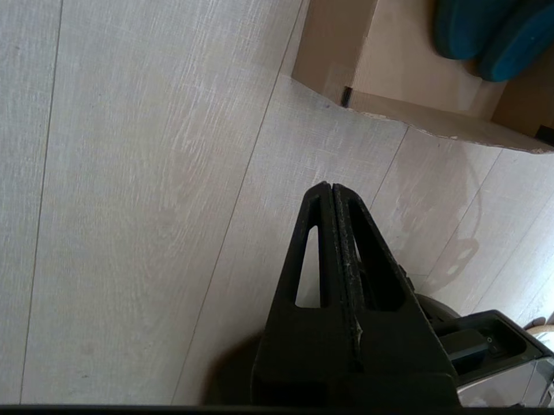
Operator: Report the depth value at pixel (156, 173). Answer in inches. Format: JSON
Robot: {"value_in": 15.1}
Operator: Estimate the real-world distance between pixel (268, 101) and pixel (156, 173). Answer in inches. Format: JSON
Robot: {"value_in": 5.3}
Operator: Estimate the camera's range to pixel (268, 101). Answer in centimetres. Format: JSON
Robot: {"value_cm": 38.2}
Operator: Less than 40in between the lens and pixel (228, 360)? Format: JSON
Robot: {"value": true}
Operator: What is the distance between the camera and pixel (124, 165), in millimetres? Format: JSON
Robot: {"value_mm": 367}
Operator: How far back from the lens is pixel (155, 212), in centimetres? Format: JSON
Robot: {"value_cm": 40.5}
